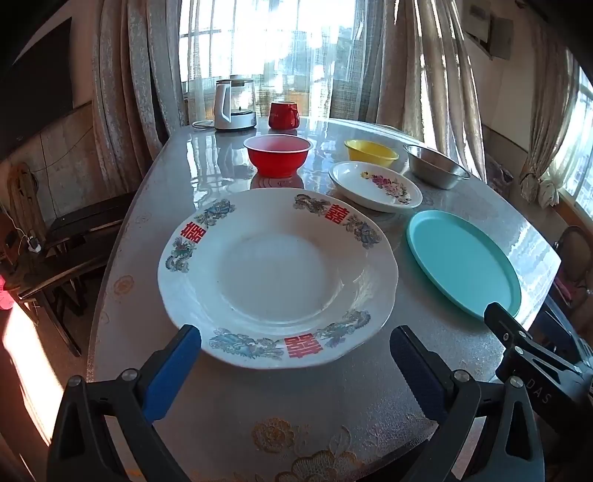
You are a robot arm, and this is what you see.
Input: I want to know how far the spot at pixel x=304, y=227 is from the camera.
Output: Approximately 23.7 cm.
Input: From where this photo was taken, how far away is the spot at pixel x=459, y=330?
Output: Approximately 17.3 cm.
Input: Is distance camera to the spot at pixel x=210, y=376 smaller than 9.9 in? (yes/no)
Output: Yes.
